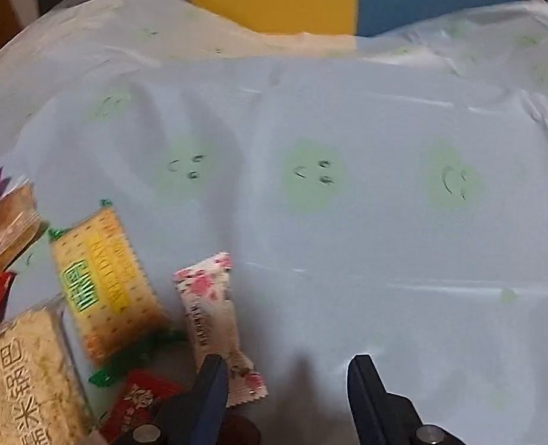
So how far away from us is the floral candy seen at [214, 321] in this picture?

17.1 centimeters

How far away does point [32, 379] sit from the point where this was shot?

14.6 centimeters

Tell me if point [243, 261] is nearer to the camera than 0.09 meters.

No

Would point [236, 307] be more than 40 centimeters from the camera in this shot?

No

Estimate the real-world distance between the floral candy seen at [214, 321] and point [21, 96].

42.8 centimeters

